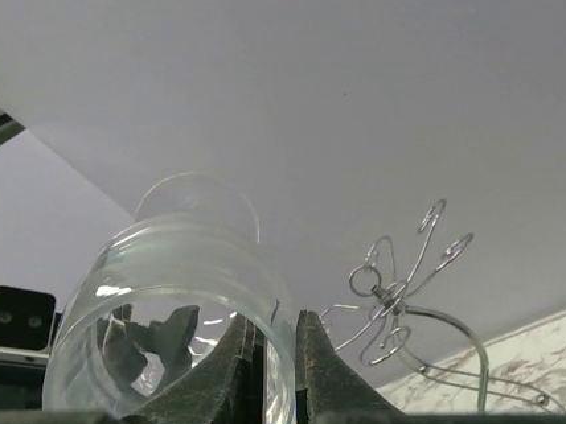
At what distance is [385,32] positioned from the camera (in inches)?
27.04

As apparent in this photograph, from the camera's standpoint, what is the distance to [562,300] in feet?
2.637

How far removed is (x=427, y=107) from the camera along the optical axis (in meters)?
0.721

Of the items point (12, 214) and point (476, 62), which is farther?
point (12, 214)

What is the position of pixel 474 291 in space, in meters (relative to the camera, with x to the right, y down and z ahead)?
(0.329, 0.136, 0.870)

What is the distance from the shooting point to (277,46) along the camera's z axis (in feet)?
2.503

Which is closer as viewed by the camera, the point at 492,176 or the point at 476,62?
the point at 476,62

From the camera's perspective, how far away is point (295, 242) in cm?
97.7

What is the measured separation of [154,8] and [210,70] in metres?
0.121

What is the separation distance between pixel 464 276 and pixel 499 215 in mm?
141

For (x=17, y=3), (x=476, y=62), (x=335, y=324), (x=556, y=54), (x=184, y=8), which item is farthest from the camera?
(x=335, y=324)

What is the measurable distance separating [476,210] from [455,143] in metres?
0.117

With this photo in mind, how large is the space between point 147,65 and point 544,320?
0.781 m

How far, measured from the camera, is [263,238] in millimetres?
1006

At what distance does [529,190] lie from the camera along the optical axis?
72.7 cm

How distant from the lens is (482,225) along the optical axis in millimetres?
789

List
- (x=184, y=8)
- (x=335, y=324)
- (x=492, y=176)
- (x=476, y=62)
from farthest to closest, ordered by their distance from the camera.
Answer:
1. (x=335, y=324)
2. (x=184, y=8)
3. (x=492, y=176)
4. (x=476, y=62)

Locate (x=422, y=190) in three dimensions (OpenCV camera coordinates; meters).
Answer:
(0.216, -0.032, 0.798)

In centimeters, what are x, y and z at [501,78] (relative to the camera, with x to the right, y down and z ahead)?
(27.7, -16.9, 65.9)

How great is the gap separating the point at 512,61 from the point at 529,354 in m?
0.453

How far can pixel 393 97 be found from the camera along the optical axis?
2.402ft

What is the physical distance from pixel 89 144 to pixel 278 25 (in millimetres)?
511

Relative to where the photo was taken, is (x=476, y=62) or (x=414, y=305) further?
(x=414, y=305)
